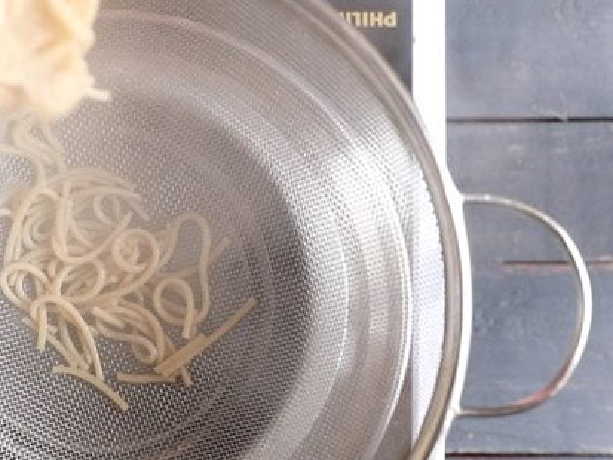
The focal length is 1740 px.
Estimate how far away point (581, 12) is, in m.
0.685
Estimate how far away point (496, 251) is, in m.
0.690
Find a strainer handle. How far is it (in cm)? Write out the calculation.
Location: (579, 325)
Opposite edges: (541, 402), (543, 212)
Span in the image = √((543 - 541)² + (402 - 212)²) = 190 px
Actual span ≈ 6.7 cm
Depth = focal length × actual span / span in the image = 1740 × 6.7 / 190 = 61.4 cm
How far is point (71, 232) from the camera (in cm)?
67.9
